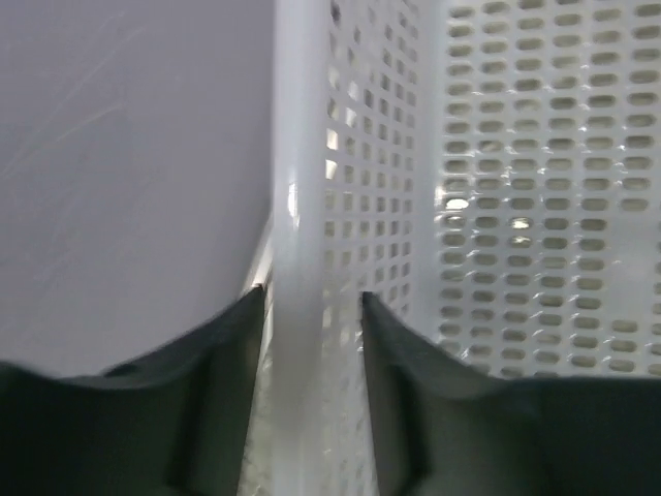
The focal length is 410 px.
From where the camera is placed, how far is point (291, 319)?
13.6 centimetres

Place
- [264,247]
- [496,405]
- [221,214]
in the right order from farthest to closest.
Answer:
[264,247]
[221,214]
[496,405]

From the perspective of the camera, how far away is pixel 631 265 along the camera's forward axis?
0.195 m

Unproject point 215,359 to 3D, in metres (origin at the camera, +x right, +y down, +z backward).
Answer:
(-0.024, 0.023, -0.084)

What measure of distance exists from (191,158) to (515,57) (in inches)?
6.99

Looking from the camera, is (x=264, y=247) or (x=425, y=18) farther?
(x=264, y=247)

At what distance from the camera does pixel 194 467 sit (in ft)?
0.236

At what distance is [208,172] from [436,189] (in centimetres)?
12.9

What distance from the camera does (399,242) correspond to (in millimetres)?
208

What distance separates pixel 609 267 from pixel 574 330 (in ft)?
0.118

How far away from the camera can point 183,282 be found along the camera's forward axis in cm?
25.0

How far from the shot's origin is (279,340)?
13.6 centimetres

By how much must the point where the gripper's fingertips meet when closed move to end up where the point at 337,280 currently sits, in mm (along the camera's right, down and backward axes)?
(9, -6, -7)

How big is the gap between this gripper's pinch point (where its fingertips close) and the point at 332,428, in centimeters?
5.6

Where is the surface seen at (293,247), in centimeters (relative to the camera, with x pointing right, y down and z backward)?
(-1.2, -0.1, -13.3)

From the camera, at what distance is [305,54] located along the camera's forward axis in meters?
0.133

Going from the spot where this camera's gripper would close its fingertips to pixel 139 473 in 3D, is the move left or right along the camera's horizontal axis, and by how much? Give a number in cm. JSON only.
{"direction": "left", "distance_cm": 2.1}

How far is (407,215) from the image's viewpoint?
0.705 feet

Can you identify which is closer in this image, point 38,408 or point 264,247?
point 38,408

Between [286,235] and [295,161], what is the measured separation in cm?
2.4

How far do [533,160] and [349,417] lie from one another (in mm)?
157

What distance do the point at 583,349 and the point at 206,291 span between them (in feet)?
0.732

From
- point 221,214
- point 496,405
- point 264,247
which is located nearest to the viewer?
point 496,405

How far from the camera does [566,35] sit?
198 mm

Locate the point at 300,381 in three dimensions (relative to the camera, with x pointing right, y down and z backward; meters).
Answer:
(-0.010, 0.044, -0.136)

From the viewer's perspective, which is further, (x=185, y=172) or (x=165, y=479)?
(x=185, y=172)

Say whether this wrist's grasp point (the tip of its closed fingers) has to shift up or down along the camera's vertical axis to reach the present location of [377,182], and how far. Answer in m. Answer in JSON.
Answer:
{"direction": "up", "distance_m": 0.049}
